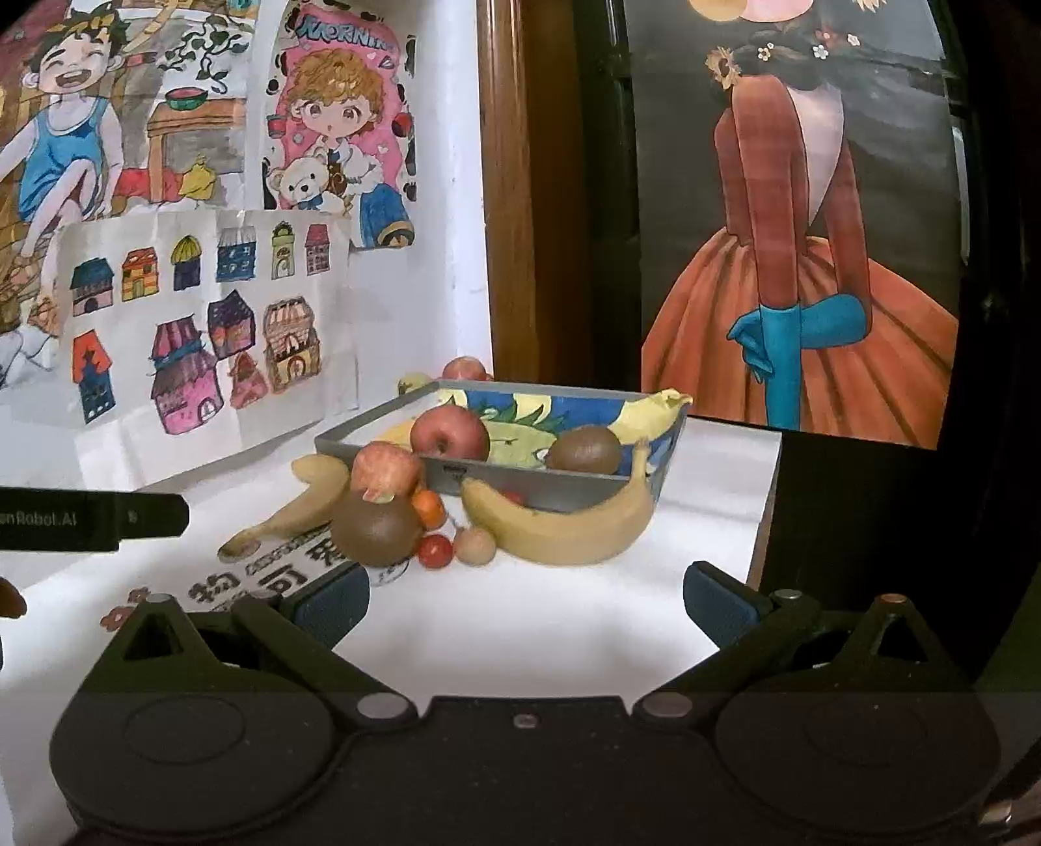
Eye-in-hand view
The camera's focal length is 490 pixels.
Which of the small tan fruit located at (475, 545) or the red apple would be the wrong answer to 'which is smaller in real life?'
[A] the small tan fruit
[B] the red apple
B

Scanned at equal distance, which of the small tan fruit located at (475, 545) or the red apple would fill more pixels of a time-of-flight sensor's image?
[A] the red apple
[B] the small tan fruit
A

